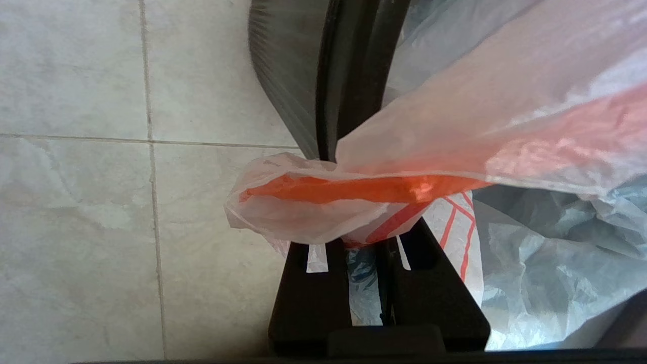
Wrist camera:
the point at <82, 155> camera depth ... 12.7 in
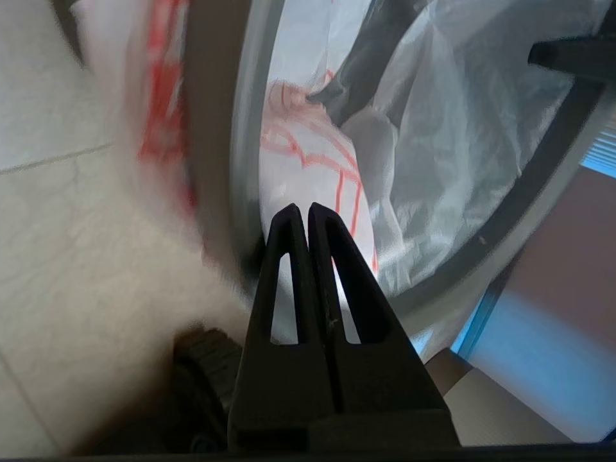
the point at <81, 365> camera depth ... 17.5 in
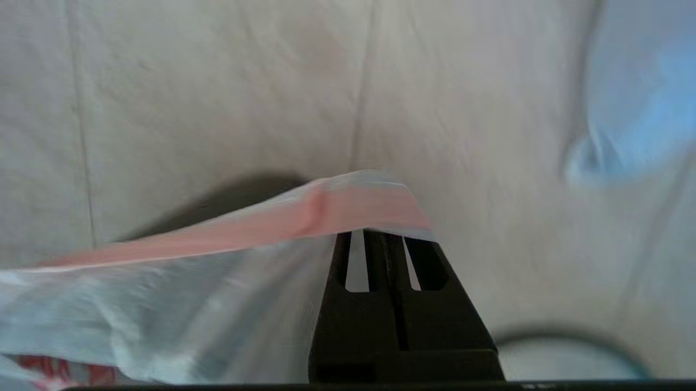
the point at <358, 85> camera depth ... 13.2 in
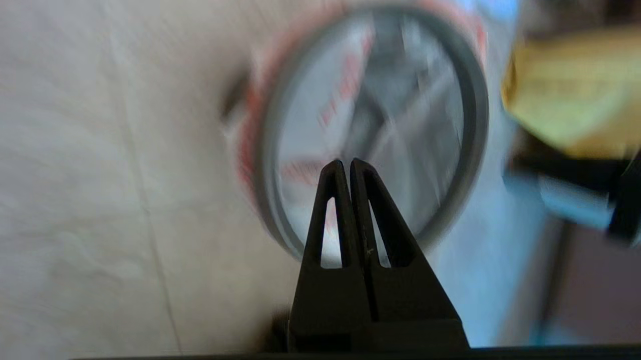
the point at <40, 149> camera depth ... 16.1 in
